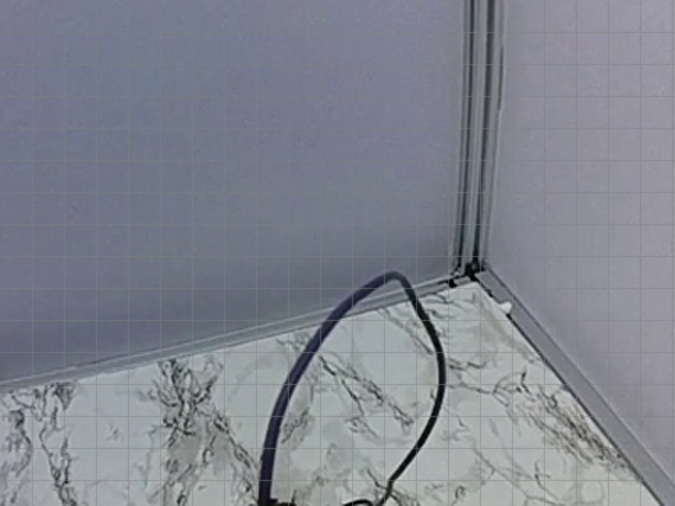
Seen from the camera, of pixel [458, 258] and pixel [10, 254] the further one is pixel [458, 258].
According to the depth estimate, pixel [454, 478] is 52.3 cm from the camera.
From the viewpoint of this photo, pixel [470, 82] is 67.7 cm away.
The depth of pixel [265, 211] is 68.1 cm.
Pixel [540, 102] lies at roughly 60.5 cm from the camera.
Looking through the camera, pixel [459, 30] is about 64.9 cm away.
